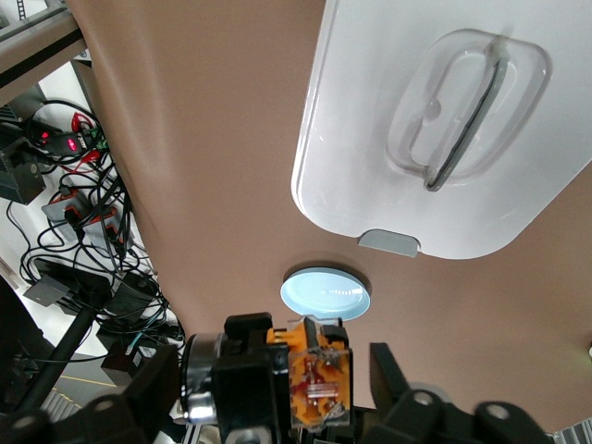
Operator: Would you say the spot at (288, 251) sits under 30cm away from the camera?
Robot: No
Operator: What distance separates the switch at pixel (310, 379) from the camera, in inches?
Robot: About 5.7in
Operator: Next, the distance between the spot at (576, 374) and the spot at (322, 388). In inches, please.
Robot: About 39.9in
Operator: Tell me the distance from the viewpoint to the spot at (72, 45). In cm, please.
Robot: About 40.3cm
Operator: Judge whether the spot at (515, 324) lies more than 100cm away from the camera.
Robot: No
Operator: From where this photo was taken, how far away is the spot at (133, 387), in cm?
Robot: About 11.7cm
